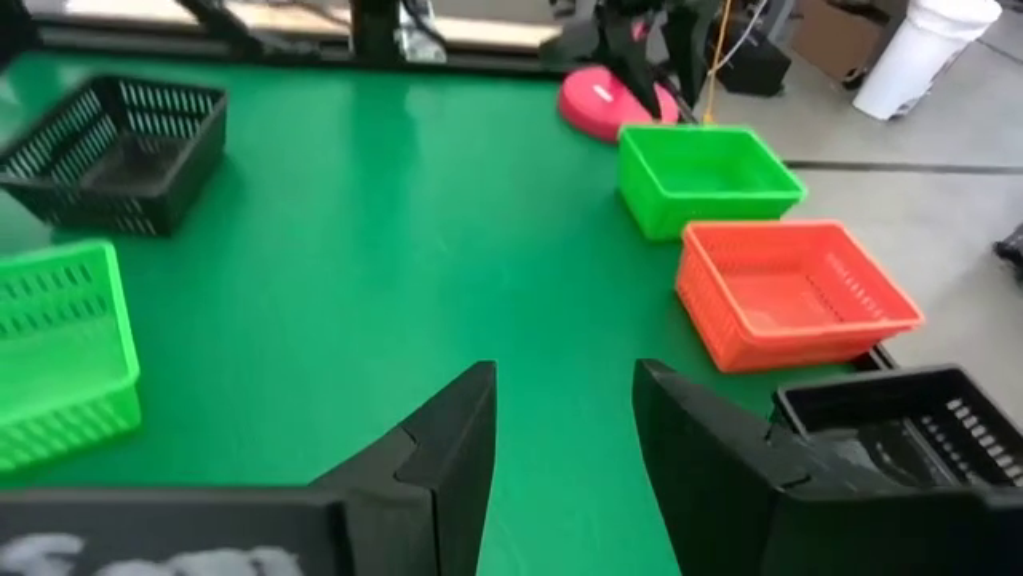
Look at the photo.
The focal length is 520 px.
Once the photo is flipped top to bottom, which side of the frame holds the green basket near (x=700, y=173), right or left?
right
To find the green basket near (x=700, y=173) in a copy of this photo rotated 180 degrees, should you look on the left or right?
left
